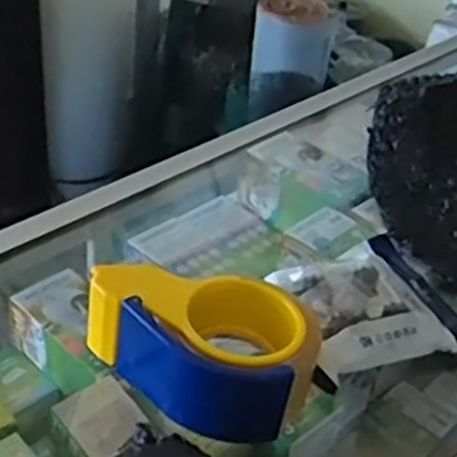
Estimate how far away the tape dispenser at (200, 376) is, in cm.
49.4
